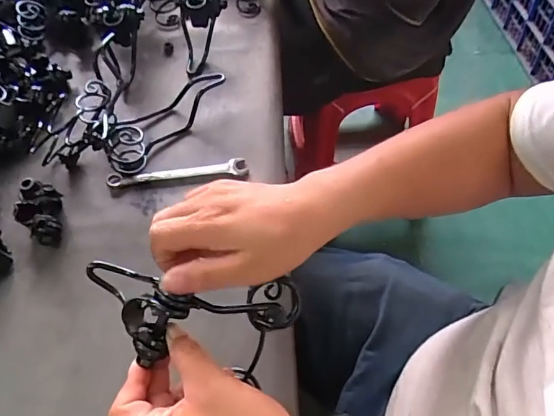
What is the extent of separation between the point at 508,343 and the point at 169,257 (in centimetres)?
26.8

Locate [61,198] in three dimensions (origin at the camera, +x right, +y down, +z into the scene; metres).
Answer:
(-0.255, -0.011, 0.540)

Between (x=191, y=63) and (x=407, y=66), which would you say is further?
(x=407, y=66)

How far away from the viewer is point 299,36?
0.856 m

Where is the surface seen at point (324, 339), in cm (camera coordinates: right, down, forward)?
(5.4, 15.2, 54.5)

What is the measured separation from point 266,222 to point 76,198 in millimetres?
315

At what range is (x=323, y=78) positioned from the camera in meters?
0.921

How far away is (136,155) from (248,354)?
0.268 m

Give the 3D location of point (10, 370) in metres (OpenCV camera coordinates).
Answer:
(-0.256, 0.156, 0.434)

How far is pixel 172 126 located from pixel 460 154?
362 mm

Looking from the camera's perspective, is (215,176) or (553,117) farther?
(215,176)

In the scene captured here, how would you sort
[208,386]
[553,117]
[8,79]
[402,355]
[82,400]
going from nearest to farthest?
[208,386]
[553,117]
[82,400]
[402,355]
[8,79]

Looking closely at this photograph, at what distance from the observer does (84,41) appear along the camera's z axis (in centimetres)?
68.5

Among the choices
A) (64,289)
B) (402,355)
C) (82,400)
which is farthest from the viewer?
(402,355)

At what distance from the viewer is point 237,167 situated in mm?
545

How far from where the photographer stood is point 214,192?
1.161 feet

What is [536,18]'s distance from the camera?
153.6 cm

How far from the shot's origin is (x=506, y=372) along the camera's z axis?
35.8cm

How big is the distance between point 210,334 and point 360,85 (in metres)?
0.698

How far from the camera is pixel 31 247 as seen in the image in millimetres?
506

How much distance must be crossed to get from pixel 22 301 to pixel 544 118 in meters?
0.511

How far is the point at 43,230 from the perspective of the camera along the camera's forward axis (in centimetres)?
49.1

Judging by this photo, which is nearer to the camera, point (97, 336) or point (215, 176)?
point (97, 336)
